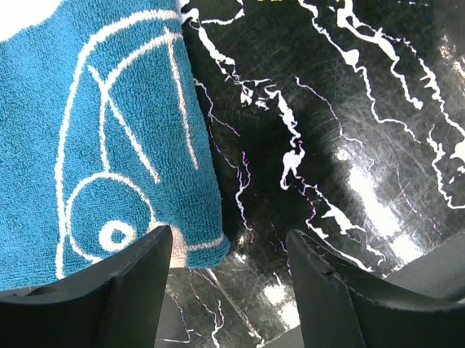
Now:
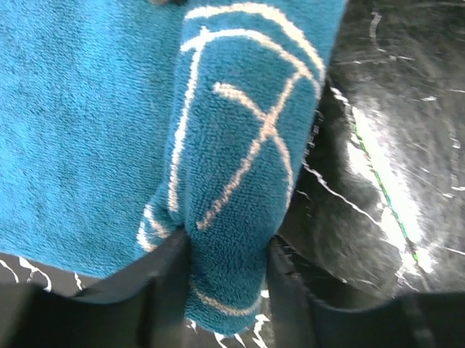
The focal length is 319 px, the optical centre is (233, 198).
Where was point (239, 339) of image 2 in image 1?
hidden
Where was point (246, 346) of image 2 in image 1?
hidden
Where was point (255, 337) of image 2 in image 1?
hidden
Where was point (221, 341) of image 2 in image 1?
hidden
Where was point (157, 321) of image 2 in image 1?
on the gripper
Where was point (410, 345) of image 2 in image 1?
on the gripper
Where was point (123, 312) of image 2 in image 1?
on the gripper
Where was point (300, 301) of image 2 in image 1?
on the gripper
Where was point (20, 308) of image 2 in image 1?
on the gripper
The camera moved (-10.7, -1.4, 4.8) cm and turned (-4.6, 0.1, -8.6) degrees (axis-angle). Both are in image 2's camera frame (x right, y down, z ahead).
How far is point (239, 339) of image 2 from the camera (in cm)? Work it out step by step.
In image 1: hidden, so can't triangulate
Estimated depth ≈ 17.0 cm
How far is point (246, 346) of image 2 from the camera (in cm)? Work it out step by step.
In image 1: hidden, so can't triangulate
Estimated depth ≈ 17.0 cm
